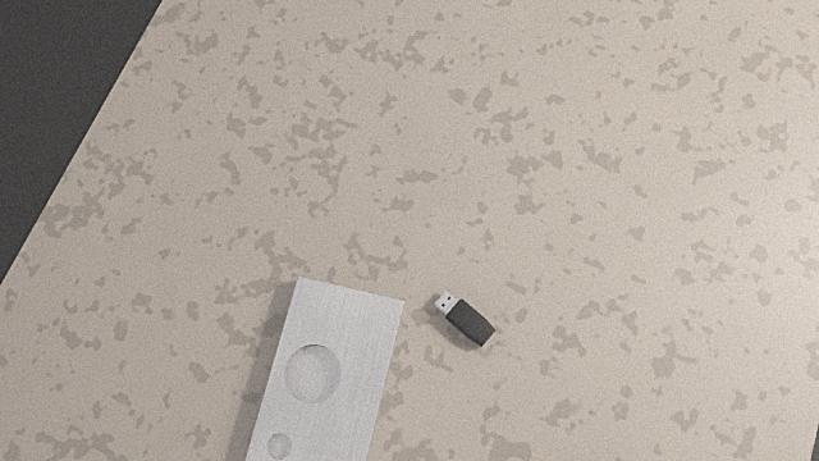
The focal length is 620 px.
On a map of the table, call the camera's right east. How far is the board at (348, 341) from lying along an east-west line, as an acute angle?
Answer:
Approx. 77 degrees.
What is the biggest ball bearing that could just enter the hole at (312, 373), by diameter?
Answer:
Approx. 1 inch.
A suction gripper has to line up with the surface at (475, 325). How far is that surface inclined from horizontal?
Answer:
Approx. 1 degree.
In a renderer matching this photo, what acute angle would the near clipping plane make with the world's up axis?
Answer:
Approx. 75 degrees.
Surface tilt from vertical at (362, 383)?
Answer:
Approx. 90 degrees.
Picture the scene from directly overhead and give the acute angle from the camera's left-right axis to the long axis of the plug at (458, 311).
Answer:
Approx. 41 degrees.
